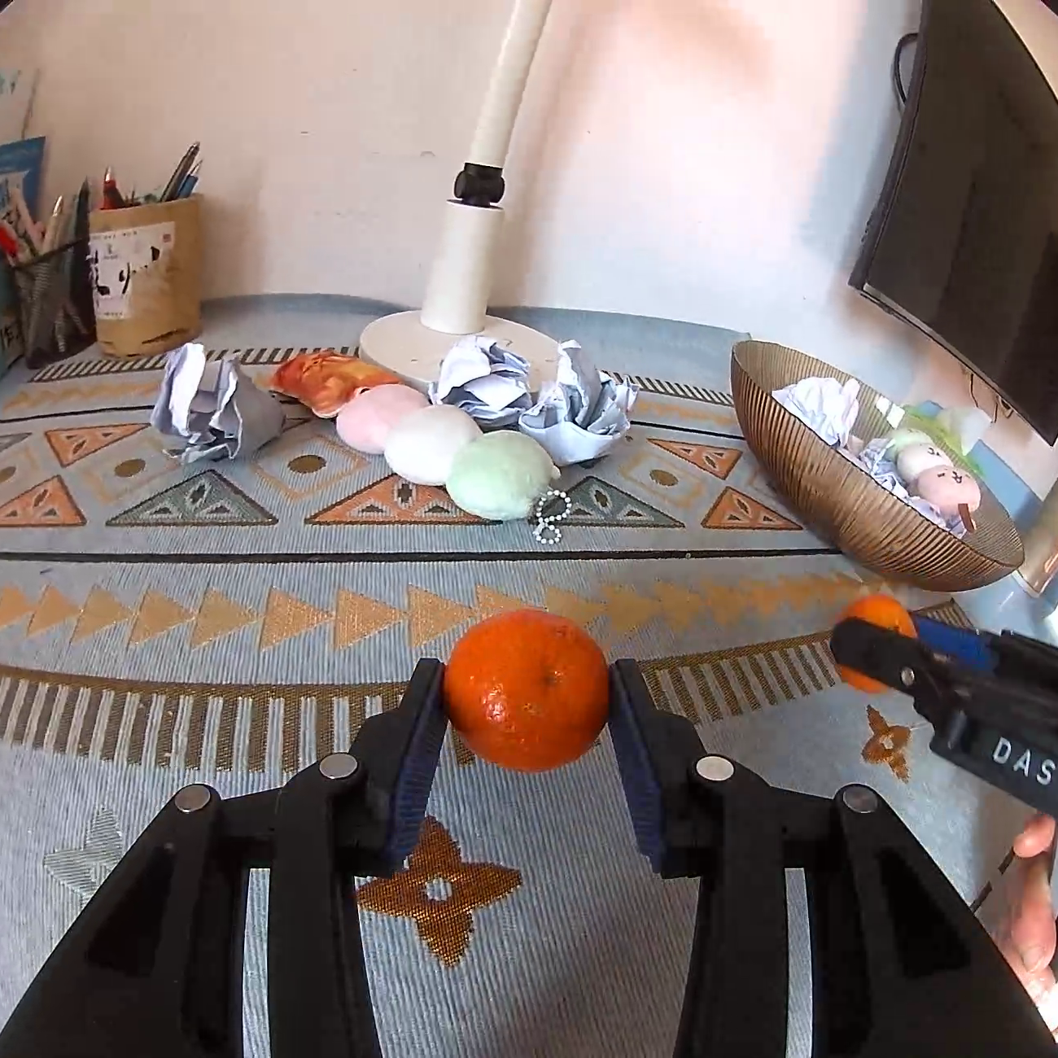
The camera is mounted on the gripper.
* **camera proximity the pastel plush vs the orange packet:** the pastel plush
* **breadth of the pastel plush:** 4 cm
